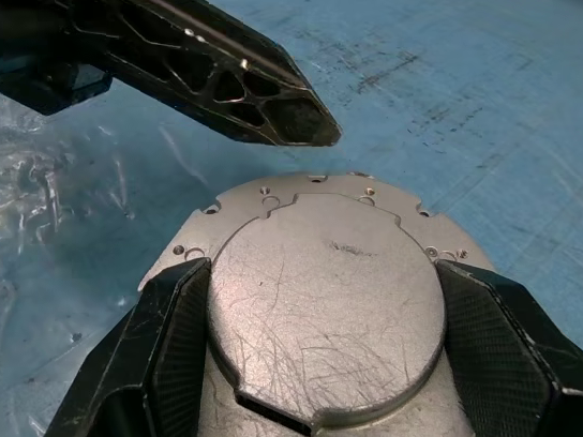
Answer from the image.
Out of the point at (354, 17) and the point at (102, 208), closest to the camera is the point at (102, 208).
Looking through the camera, the point at (451, 180) is about 189 millimetres away.
The range offset of the point at (572, 189) beyond the point at (14, 338) is 54 millimetres.
In the real scene, the point at (298, 351) and the point at (102, 208) are separated by 121 millimetres, point to point.
distance from the point at (14, 338) to the point at (293, 343) is roughly 106 millimetres
